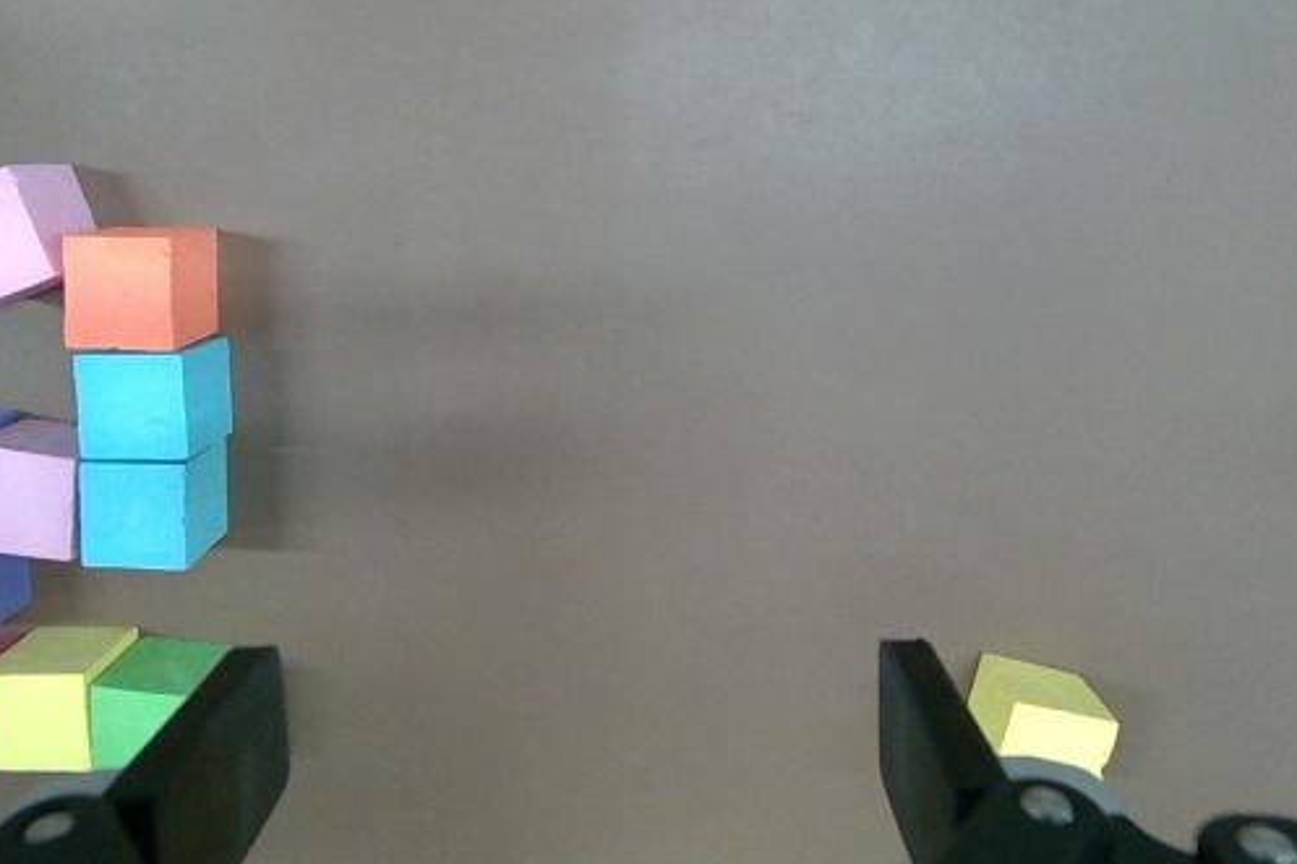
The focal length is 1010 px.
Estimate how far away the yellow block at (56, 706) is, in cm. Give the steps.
Real span ≈ 8.3 cm
Opposite edges: (56, 627), (56, 771)
Apparent span = 771 - 627 = 144 px
Depth = focal length * real span / apparent span = 1010 * 8.3 / 144 = 58.2 cm
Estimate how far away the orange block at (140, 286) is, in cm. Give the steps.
Real span ≈ 6.6 cm
Opposite edges: (140, 228), (140, 351)
Apparent span = 351 - 228 = 123 px
Depth = focal length * real span / apparent span = 1010 * 6.6 / 123 = 54.2 cm
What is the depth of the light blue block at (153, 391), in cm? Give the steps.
Real span ≈ 6.1 cm
Opposite edges: (151, 352), (158, 461)
Apparent span = sqrt((158 - 151)^2 + (461 - 352)^2) = 109 px
Depth = focal length * real span / apparent span = 1010 * 6.1 / 109 = 56.5 cm
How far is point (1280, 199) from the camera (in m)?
0.585
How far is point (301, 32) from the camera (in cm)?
58.0
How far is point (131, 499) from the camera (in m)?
0.554
